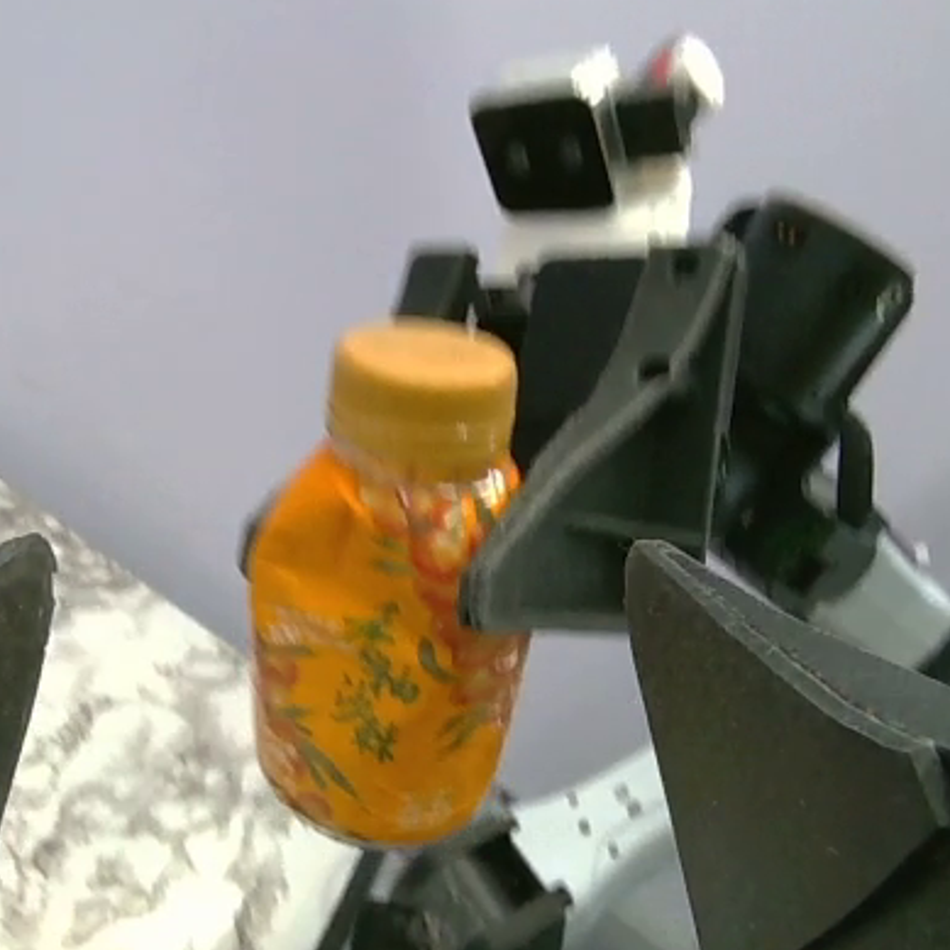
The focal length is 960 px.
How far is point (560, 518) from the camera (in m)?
0.209
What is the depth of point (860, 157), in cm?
66.4
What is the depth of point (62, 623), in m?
0.713
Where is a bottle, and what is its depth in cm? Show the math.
Location: (382, 699)
Opposite edges: (375, 327), (400, 846)
Apparent size = √((400 − 375)² + (846 − 327)²) = 520 px
Real size ≈ 11.8 cm
Distance from the camera = focal length × real size / apparent size = 960 × 11.8 / 520 = 21.8 cm
